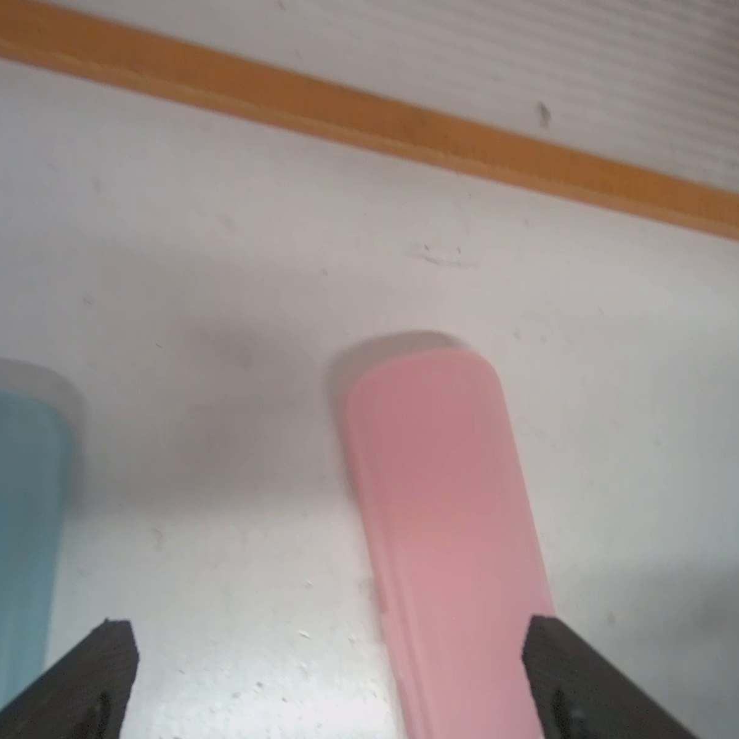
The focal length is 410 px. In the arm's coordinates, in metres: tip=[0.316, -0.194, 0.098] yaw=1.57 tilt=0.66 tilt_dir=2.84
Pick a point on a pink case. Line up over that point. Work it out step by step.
Pink case: pixel (428, 429)
Going straight down, the gripper lands at: (265, 553)
Gap right in the picture ≈ 0.078 m
Gap up in the picture ≈ 0.051 m
Picture right, in the arm's axes = (cos(yaw), sin(yaw)) = (cos(1.57), sin(1.57)) = (0.001, 1.000)
Picture up, in the arm's axes = (-sin(yaw), cos(yaw)) = (-1.000, 0.001)
Move = gap right × picture right + gap up × picture up = 0.078 × (0.001, 1.000) + 0.051 × (-1.000, 0.001) = (-0.051, 0.078) m
New position = tip + move = (0.316, -0.194) + (-0.051, 0.078) = (0.265, -0.116) m
Distance to move = √((-0.051)² + 0.078²) = 0.093 m
Already lined up (within 0.02 m)? 0.093 ≥ 0.02, so no
